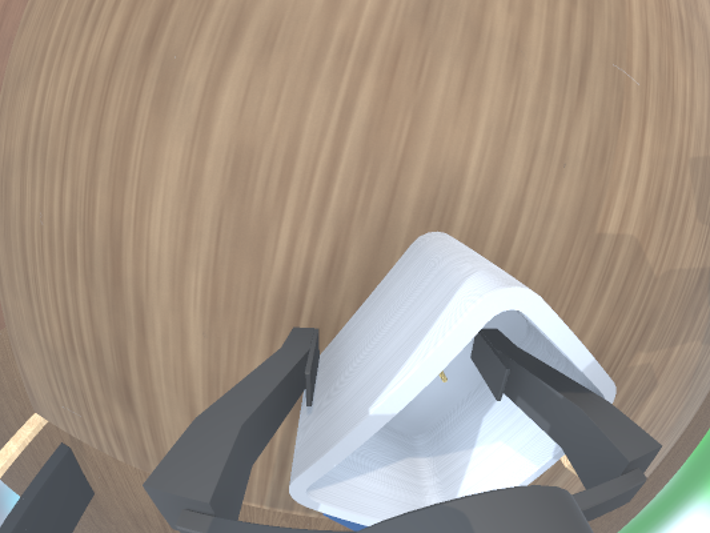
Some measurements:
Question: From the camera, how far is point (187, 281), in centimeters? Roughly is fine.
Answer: Maybe 14 cm.

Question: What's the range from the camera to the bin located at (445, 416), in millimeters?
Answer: 165 mm.

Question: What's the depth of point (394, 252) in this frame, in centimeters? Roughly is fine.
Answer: Roughly 14 cm from the viewpoint.

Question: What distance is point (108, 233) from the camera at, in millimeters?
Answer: That's 131 mm.

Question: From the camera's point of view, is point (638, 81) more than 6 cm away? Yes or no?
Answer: yes

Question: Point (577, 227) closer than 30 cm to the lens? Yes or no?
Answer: yes

